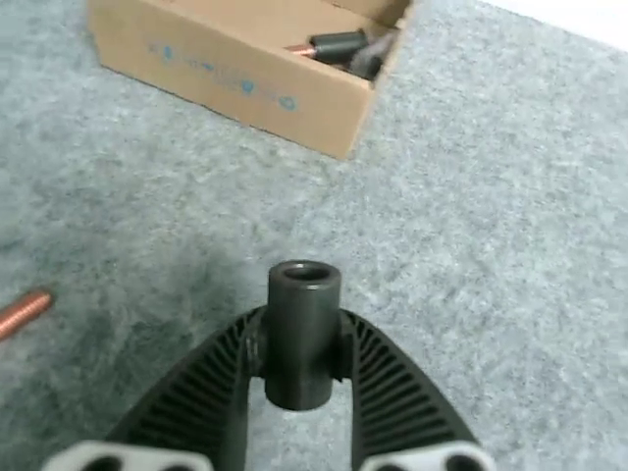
Length of the straight line joining the spot at pixel 541,400 and the sleeve at 303,329? I need it in centimeters. Round it.

14 cm

Estimate the true distance between the spot at pixel 79,370 and the spot at pixel 409,142. I need it in centimeters. Round it.

20 cm

Is the separation between the sleeve at 303,329 and the camera under 6 cm? (yes/no)

no

the depth at the spot at pixel 409,142? I need it in centimeters. Round it.

26 cm

How much distance separates the camera from the spot at pixel 123,343? I need it in centimeters. Round it.

17 cm

Is the spot at pixel 79,370 nearer the camera than the spot at pixel 277,232, or is it the reverse?

the spot at pixel 79,370

Estimate the distance from the camera to the spot at pixel 176,232. I need it in centimeters. Round it.

20 cm

